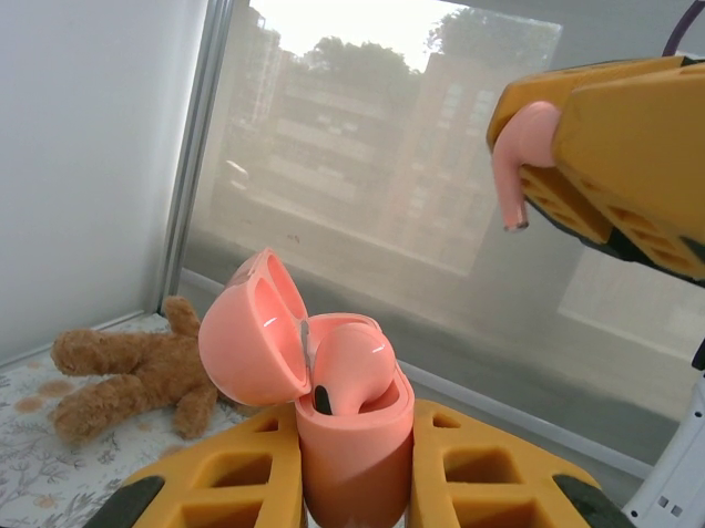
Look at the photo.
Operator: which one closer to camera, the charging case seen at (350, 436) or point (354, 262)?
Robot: The charging case seen at (350, 436).
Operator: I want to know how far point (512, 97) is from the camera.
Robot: Approximately 11.0 cm.
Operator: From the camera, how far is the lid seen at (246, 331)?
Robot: Approximately 6.7 cm.
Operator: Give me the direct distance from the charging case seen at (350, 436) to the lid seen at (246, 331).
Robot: Approximately 2.3 cm.
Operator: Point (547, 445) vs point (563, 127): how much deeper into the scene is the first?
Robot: Approximately 66.8 cm.
